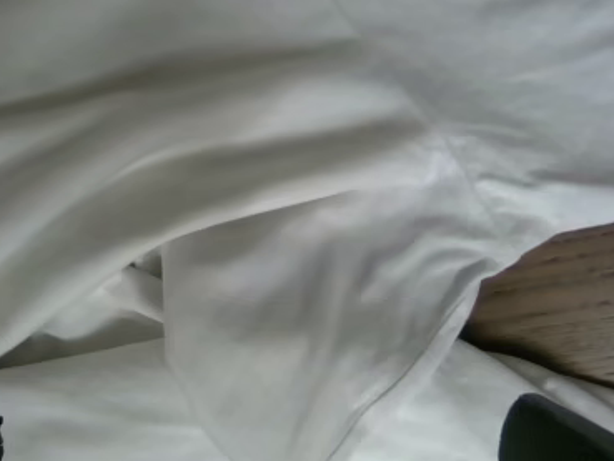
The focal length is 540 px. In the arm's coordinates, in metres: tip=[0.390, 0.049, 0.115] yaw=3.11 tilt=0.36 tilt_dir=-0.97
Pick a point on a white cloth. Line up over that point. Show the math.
White cloth: at (330, 105)
Going straight down, the gripper lands at: (318, 267)
Error right in the image ≈ 0.004 m
Error up in the image ≈ 0.062 m
Image right, in the arm's axes = (cos(yaw), sin(yaw)) = (cos(3.11), sin(3.11)) = (-1.000, 0.032)
Image up, in the arm's axes = (-sin(yaw), cos(yaw)) = (-0.032, -1.000)
Move = error right · image right + error up · image up = 0.004 · (-1.000, 0.032) + 0.062 · (-0.032, -1.000) = (-0.006, -0.062) m
New position = tip + move = (0.390, 0.049) + (-0.006, -0.062) = (0.384, -0.013) m
Length of the move = √((-0.006)² + (-0.062)²) = 0.062 m
Lined up before the move (within 0.02 m)? 0.062 ≥ 0.02, so no
